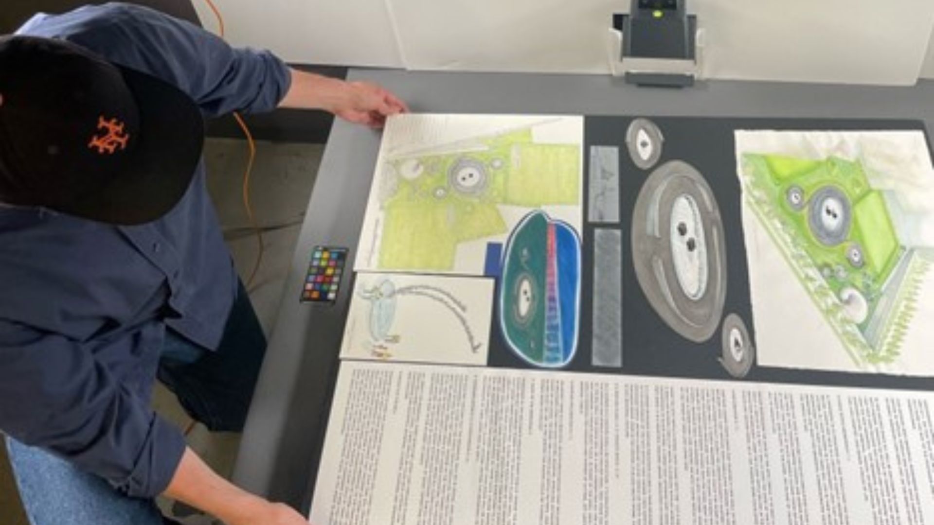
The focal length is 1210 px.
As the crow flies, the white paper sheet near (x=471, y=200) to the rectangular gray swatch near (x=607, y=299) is 0.41 m.
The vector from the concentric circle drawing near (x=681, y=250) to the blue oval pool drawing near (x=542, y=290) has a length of 0.32 m.
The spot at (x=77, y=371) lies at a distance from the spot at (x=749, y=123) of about 1.59 m.
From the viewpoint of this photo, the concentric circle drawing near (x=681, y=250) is 2.65 m away.
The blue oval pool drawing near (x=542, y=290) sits 2.63 m from the camera.
